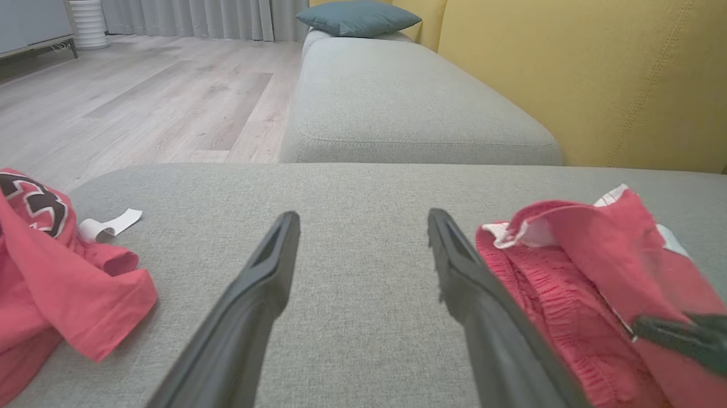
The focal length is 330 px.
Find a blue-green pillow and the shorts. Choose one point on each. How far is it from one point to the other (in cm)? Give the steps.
Blue-green pillow: pixel (358, 14), depth ≈ 156.5 cm
Shorts: pixel (555, 270), depth ≈ 19.3 cm
Gap across the image ≈ 91.8 cm
Depth gap = 156.5 - 19.3 = 137.2 cm
Straight-line distance = √(gap across the image² + depth gap²) = √(91.8² + 137.2²) = 165.1 cm
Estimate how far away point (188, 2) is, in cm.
317.0
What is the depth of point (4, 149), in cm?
113.1
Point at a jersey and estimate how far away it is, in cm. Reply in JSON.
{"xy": [22, 270], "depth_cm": 18.3}
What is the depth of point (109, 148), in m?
1.192
